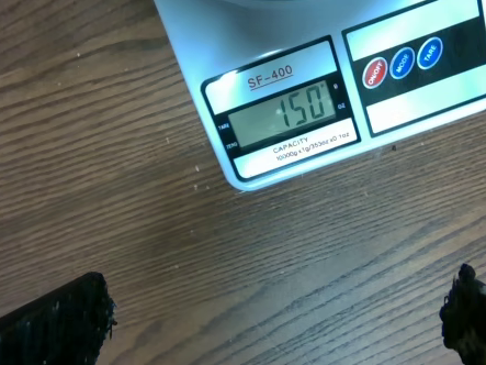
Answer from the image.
Can you confirm the scale near (x=339, y=90) lies to the right of the end effector?
yes

How far apart sideways are the gripper tips and the display near (x=286, y=114), and in what direction? Answer in a sentence.
The side-to-side move that centers the gripper on the display near (x=286, y=114) is 0.1 centimetres right.

How far must I push the gripper forward so the fingertips line up with the display near (x=286, y=114)? Answer in a sentence.
Along the gripper's pointing direction, the display near (x=286, y=114) lies ahead of the fingertips by 10.4 centimetres.

how far in front of the tool tip is the scale near (x=339, y=90), along the approach
Answer in a sentence.
Along where the gripper points, the separation between its tips and the scale near (x=339, y=90) is 10.8 centimetres.

wrist view, how much up or down to line the jaws with the display near (x=286, y=114)? Answer in a sentence.
The gripper's vertical error to the display near (x=286, y=114), expressed in its own frame, is 1.6 centimetres up.

